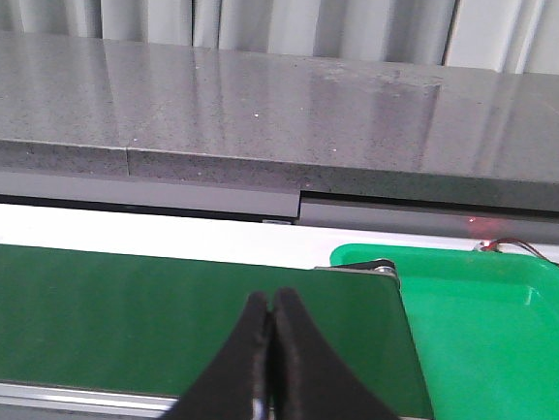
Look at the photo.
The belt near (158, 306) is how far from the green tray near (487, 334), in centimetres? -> 32 cm
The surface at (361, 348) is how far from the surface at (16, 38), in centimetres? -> 106 cm
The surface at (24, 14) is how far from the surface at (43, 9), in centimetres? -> 4 cm
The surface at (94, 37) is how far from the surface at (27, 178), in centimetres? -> 63 cm
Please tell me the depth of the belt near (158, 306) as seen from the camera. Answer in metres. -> 0.38 m
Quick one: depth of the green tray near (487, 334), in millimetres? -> 487 mm
